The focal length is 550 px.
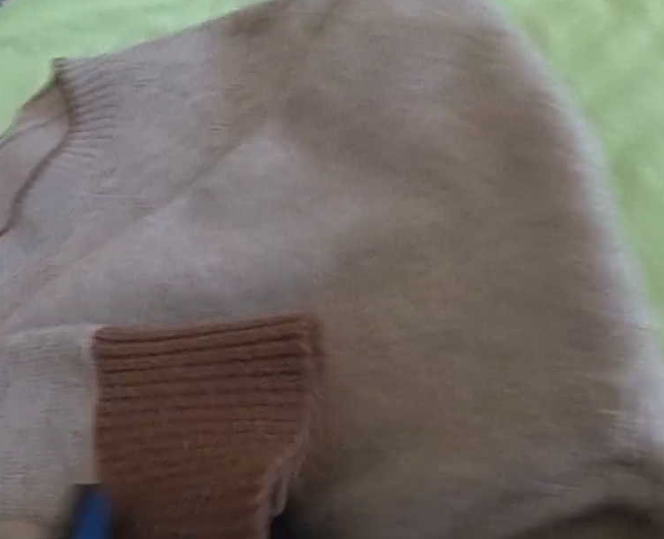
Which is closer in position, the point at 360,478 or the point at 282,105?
the point at 360,478

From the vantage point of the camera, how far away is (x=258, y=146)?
179 mm

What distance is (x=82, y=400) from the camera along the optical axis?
14.8 cm

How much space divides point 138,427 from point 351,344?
0.054m

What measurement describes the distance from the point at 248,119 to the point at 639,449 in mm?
155

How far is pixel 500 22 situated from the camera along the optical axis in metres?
0.152

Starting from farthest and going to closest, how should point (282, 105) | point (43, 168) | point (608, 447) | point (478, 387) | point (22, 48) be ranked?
point (22, 48), point (43, 168), point (282, 105), point (478, 387), point (608, 447)

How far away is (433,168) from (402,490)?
0.084m

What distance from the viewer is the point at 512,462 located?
0.328ft

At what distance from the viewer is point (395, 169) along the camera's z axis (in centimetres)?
15.3

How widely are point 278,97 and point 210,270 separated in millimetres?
67

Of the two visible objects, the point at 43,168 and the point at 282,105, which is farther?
the point at 43,168

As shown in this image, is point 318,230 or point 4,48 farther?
point 4,48

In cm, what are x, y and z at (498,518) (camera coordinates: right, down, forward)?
(3.4, 4.5, 9.4)

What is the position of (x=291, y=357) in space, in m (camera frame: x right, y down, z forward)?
(-0.008, 0.018, 0.111)

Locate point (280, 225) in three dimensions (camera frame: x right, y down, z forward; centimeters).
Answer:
(-1.5, -1.3, 16.0)

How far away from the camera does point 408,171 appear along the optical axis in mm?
151

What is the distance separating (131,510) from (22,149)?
200 millimetres

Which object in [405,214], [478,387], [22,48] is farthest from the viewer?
[22,48]

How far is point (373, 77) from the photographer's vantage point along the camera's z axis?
6.64 inches

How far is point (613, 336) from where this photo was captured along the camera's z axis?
0.098m

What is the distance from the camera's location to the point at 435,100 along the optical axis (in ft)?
0.510

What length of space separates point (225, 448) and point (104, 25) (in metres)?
0.258
